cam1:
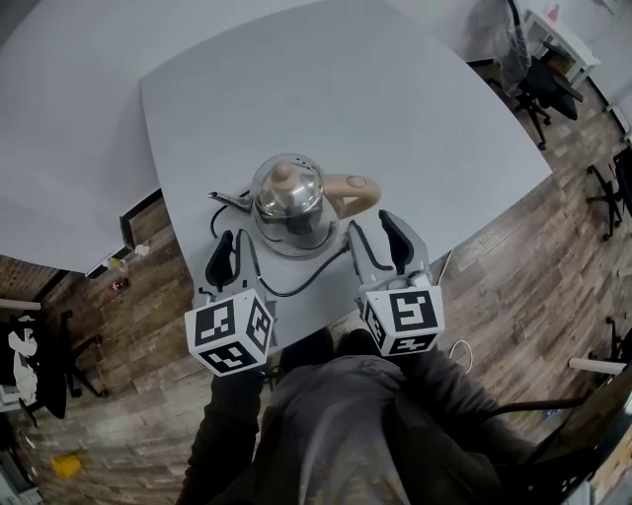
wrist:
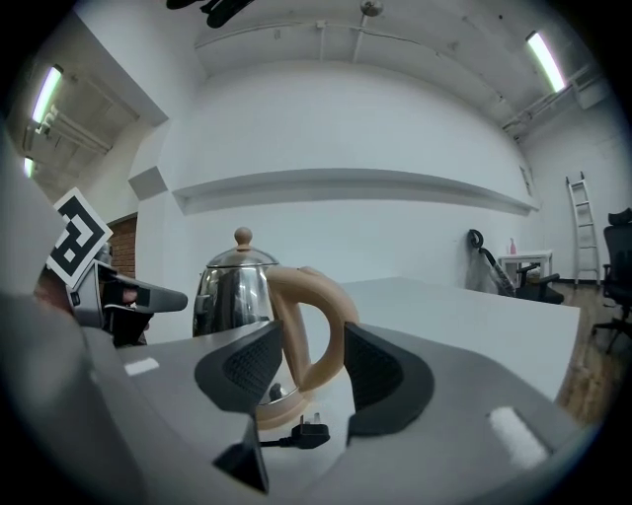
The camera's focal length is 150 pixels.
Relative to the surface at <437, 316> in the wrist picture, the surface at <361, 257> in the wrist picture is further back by 672 mm.
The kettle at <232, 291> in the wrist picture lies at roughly 138 mm from the camera.
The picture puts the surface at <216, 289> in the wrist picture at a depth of 138 mm.
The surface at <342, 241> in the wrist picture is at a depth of 1000 mm.
